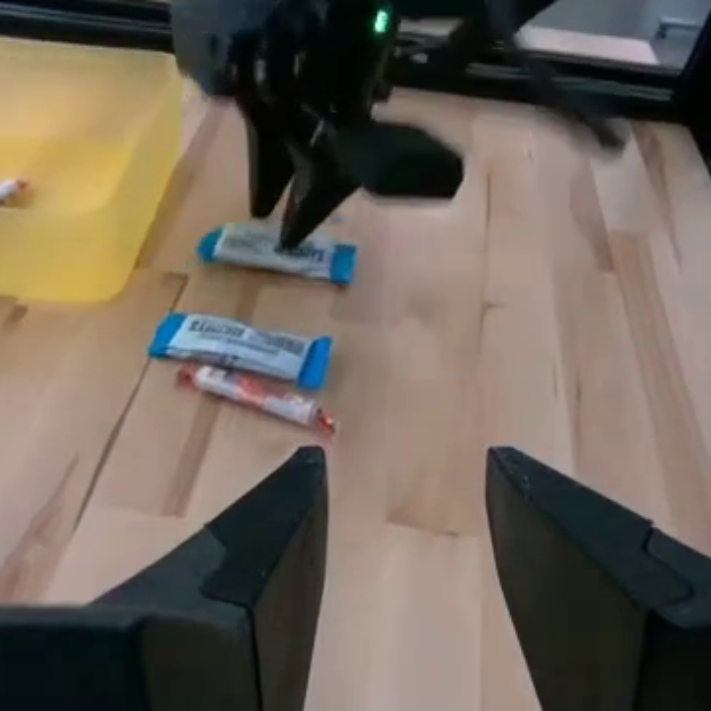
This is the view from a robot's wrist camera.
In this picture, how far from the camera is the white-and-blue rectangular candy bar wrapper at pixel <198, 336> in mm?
I'd say 335mm.
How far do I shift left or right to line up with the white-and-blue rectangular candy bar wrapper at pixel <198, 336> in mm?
It comes to 91mm left.
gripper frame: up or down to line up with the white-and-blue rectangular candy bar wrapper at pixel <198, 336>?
Move the gripper down.
